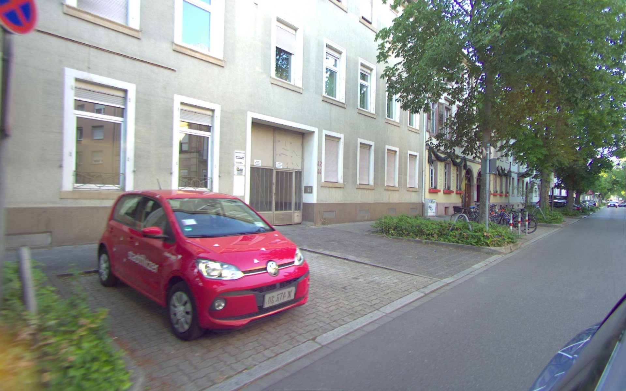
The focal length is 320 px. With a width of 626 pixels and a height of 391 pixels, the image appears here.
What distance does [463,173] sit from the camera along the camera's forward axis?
2539 cm

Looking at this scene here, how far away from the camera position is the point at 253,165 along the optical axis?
11596 millimetres

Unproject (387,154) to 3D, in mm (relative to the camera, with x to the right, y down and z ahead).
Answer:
(4128, -1878, 16995)

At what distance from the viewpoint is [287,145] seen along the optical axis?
1279cm

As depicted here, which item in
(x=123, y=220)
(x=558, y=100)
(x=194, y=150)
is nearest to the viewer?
(x=123, y=220)

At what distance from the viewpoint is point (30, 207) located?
22.1ft

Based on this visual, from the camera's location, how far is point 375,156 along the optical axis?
1625 cm

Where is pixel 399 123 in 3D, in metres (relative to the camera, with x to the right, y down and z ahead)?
(4.99, -3.60, 17.86)

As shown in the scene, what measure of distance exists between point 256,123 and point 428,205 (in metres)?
13.1

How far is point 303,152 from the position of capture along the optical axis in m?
13.4

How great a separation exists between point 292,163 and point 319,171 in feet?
3.73

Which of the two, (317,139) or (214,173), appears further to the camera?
(317,139)

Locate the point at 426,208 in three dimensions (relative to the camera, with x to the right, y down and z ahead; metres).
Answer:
(7.33, 1.02, 20.16)

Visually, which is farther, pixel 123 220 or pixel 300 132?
pixel 300 132

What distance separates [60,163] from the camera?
7.13 meters

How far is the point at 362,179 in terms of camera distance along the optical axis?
15705 mm

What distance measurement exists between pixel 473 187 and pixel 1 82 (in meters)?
29.5

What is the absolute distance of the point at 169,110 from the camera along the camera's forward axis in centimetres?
883

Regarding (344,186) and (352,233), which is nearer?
(352,233)

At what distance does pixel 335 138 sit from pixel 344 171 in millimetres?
1458

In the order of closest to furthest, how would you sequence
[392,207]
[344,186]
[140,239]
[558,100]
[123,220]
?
[140,239]
[123,220]
[558,100]
[344,186]
[392,207]

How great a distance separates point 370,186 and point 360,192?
79cm

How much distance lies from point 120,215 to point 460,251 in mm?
8066
